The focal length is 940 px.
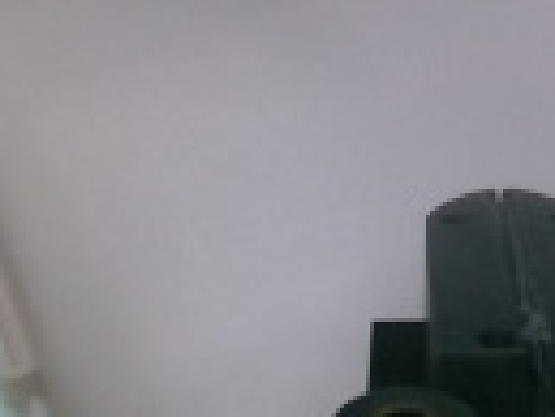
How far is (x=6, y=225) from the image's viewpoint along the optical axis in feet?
0.458

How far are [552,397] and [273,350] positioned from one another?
37 millimetres

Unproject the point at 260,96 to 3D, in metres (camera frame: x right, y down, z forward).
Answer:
(-0.002, -0.016, 0.140)

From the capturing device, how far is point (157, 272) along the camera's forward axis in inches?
4.64

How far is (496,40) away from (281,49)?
0.034 meters

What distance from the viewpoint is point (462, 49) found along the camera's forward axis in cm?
13.7

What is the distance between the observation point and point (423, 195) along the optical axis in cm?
11.6

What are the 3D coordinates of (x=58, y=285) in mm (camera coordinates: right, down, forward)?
(-27, 10, 125)

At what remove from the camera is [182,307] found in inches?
4.41

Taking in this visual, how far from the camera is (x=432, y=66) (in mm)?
136

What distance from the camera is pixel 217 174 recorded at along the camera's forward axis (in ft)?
0.424

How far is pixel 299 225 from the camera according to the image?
118 millimetres

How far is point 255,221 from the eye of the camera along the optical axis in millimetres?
120

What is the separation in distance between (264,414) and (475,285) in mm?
28

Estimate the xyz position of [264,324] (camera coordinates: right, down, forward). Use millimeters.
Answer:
(-1, 13, 106)
